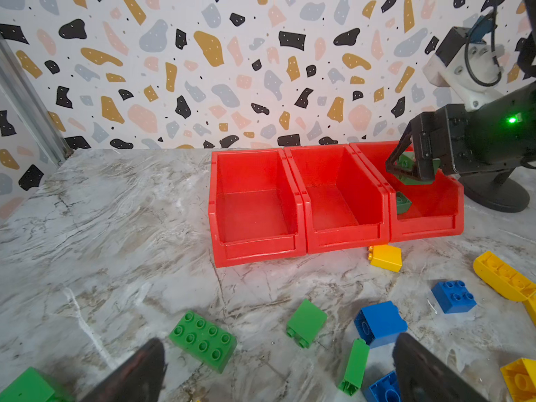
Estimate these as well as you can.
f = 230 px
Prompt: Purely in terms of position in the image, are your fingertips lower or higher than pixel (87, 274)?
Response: lower

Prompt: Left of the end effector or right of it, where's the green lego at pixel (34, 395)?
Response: left

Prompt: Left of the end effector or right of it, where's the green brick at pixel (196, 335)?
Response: left

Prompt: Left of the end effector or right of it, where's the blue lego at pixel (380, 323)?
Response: right

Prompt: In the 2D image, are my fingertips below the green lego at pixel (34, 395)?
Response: no

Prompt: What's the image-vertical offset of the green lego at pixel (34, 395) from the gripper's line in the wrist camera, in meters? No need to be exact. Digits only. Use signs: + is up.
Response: -0.12

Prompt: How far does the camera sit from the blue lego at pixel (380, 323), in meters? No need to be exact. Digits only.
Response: 0.25

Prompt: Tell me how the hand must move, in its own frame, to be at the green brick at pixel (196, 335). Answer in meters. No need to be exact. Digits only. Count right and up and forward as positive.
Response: [-0.08, -0.12, 0.11]

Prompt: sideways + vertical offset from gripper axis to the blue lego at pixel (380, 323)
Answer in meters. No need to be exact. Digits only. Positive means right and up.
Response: [0.11, -0.12]

